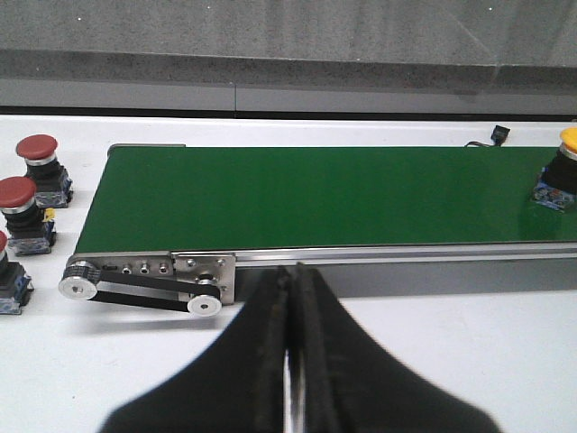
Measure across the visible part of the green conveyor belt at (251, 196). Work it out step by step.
Physical size ≈ 42.2 cm
Endpoints: (93, 200), (530, 190)
Size in pixels = √((530 - 93)² + (200 - 190)²) = 437 px
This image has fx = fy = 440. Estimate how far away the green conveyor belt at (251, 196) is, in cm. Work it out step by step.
Depth = focal length × physical size / size in pixels = 440 × 42.2 / 437 = 42.5 cm
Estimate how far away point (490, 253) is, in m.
0.398
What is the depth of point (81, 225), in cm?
46.9
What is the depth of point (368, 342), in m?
0.080
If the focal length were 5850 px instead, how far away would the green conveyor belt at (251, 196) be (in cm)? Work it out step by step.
Depth = focal length × physical size / size in pixels = 5850 × 42.2 / 437 = 564.9 cm
